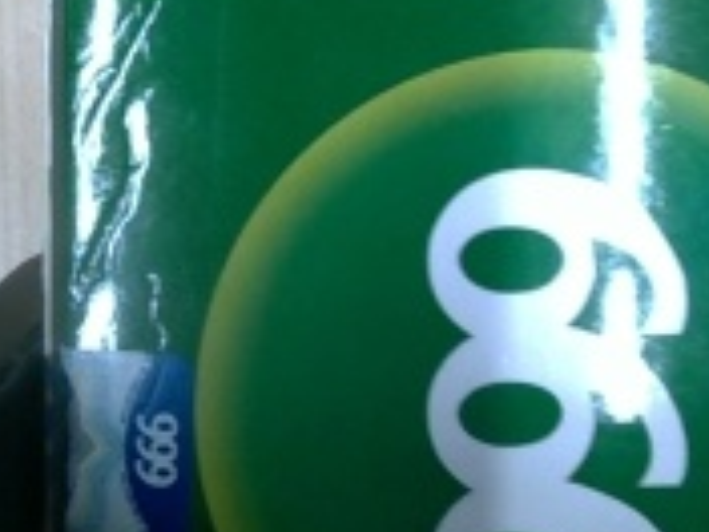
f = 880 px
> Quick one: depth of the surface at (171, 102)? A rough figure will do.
6 centimeters
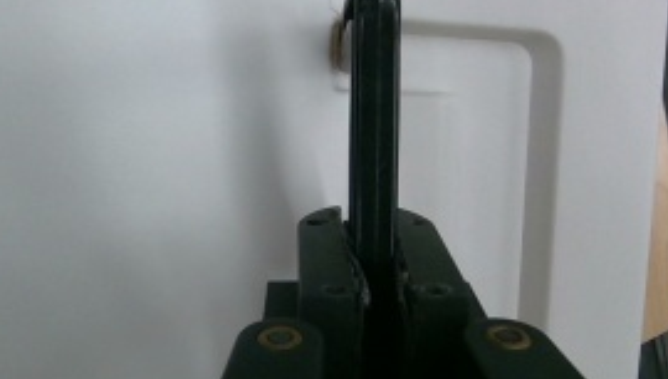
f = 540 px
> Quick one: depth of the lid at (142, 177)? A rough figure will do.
26 centimeters
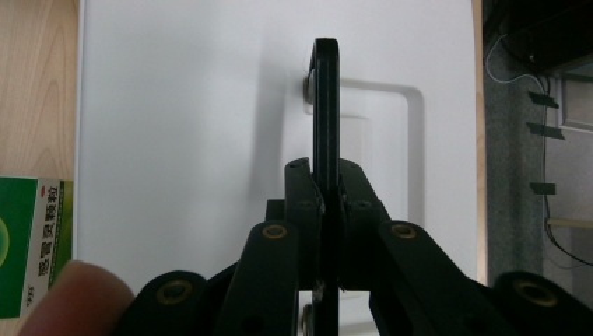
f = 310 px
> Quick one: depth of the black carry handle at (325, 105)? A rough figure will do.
9 centimeters
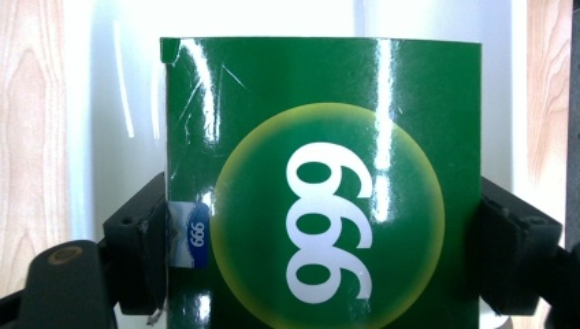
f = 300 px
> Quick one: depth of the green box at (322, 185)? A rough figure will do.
7 centimeters
